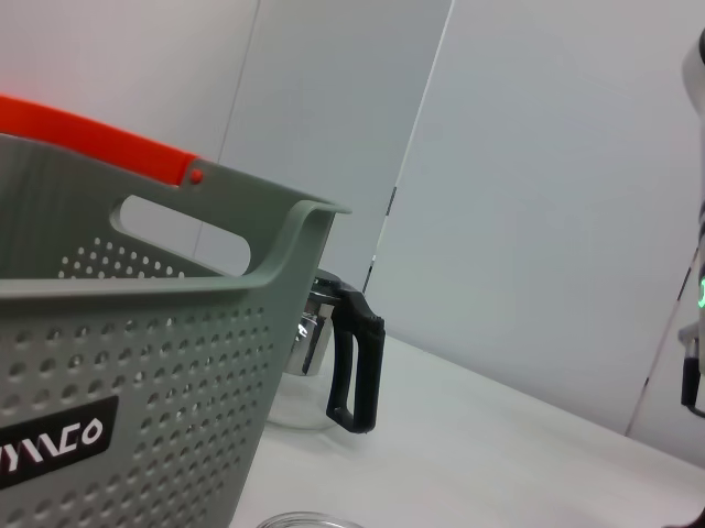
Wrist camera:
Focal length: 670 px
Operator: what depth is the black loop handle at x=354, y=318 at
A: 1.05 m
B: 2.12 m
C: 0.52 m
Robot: C
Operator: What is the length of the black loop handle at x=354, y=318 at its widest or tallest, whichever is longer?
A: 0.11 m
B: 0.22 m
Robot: A
